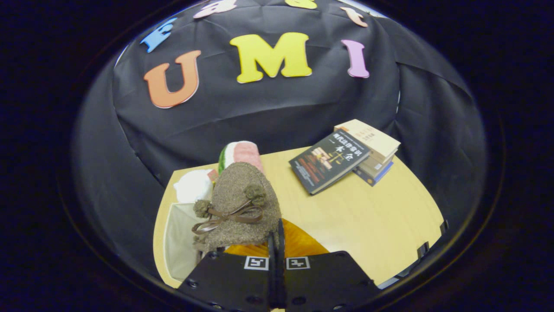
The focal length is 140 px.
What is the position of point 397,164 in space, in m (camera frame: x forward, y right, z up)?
(0.502, 0.568, -0.036)

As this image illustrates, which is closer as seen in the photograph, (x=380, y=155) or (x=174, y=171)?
(x=380, y=155)

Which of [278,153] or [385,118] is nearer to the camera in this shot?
[278,153]

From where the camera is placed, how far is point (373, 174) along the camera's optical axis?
415 mm

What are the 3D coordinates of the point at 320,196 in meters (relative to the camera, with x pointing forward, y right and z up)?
(0.441, 0.134, -0.145)

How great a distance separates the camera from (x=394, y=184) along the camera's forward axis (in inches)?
16.50

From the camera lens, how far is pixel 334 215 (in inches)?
14.59

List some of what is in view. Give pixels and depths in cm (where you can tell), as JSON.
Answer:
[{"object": "orange shoe", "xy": [299, 245]}, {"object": "wooden table", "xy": [367, 221], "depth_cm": 32.4}]

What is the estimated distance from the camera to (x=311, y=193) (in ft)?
1.46

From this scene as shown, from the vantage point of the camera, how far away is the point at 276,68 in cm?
50.8

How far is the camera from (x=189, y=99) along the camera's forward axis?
499 millimetres

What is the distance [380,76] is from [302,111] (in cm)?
65.6

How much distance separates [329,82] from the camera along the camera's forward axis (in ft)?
1.94

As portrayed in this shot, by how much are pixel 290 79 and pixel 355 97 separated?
0.41 m

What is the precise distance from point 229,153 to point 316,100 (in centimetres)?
51.9

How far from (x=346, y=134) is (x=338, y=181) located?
208 mm

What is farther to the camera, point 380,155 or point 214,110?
point 214,110

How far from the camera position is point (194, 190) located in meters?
0.36
